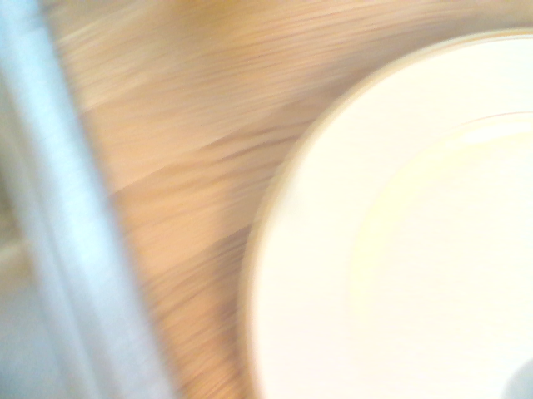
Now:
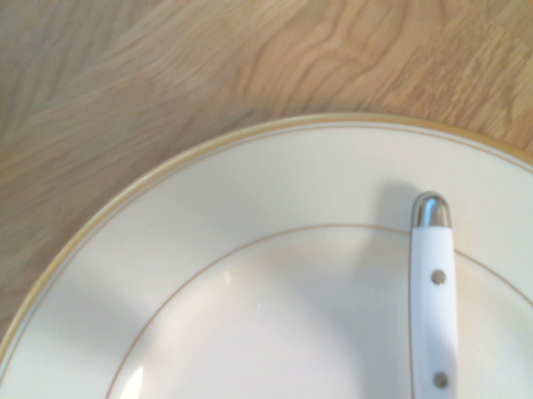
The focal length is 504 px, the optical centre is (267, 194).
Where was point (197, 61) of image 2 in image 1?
out of view
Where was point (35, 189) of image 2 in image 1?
[332, 38]
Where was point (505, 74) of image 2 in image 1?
out of view
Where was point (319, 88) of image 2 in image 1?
out of view
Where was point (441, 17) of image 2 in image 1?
out of view
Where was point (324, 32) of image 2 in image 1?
out of view
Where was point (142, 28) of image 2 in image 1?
out of view
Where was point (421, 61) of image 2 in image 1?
out of view
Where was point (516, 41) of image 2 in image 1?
out of view
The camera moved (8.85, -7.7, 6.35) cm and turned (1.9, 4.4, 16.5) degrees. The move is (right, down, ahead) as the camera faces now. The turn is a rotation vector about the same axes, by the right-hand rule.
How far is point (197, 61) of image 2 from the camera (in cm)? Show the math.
In image 1: out of view, so can't triangulate
Depth by eye ~ 21.9 cm
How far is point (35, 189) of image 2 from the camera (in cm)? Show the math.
In image 1: (332, 38)
Lens distortion: small
Corrected for the turn = (332, 38) rotated by (-1.9, -4.4, -16.5) degrees = (249, 50)
Parallax in x = 249 - 35 = 214 px
Pixels from centre = 249 - 267 = -18 px
Depth = (focal length * move right - pixels from centre * move ahead) / parallax = (504 * 8.85 - (-18) * 6.35) / 214 = (4460.4 - (-114.3)) / 214 = 4574.7 / 214 = 21.4 cm
